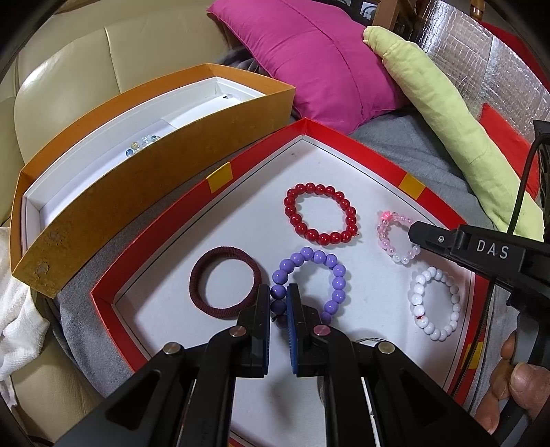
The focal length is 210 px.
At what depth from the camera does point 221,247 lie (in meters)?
0.143

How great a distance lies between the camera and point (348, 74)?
9.05 inches

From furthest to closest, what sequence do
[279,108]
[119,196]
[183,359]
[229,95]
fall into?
[229,95] → [279,108] → [119,196] → [183,359]

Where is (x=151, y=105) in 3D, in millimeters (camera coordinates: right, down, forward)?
(-164, -174, 205)

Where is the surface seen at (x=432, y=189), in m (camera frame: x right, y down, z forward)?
(0.210, -0.062, 0.218)

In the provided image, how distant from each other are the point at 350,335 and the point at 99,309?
16.4 centimetres

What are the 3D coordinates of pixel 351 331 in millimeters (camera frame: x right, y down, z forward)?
(50, 62, 121)

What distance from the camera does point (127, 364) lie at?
105mm

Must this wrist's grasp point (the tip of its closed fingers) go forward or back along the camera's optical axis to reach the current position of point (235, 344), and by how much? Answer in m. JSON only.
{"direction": "back", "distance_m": 0.062}

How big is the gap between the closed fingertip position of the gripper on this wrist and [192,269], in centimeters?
5.6

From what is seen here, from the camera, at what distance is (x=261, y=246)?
15.2 centimetres

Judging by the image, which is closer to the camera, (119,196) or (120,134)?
(119,196)

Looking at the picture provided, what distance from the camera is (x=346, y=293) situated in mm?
135

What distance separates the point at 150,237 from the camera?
0.423 ft

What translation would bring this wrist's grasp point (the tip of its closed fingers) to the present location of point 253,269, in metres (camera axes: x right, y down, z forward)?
(-0.013, -0.013, 0.006)

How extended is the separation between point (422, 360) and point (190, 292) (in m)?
0.175

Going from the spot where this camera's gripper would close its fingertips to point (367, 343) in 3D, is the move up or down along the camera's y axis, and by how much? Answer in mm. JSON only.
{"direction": "down", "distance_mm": 35}

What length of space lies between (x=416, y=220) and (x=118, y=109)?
0.400 metres

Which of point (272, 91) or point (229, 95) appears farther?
point (229, 95)

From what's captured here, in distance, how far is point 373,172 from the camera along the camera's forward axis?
0.648 feet

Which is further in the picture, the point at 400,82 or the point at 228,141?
the point at 400,82

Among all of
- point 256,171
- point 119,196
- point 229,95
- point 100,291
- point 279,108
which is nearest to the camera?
point 100,291

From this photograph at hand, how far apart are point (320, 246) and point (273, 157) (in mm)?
105

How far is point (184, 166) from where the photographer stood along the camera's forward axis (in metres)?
0.173

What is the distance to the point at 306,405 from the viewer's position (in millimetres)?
96

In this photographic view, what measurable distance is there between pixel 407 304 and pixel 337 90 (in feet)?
0.884

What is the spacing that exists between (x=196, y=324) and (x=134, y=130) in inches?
10.05
